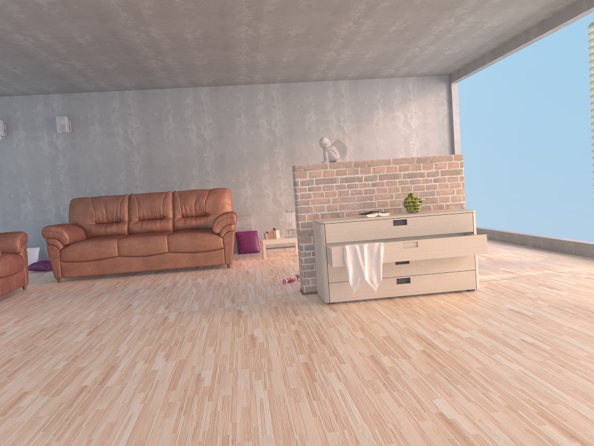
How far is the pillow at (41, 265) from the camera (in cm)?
709.1
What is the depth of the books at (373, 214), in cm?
393.7
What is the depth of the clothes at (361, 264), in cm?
356.9
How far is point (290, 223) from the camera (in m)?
6.859
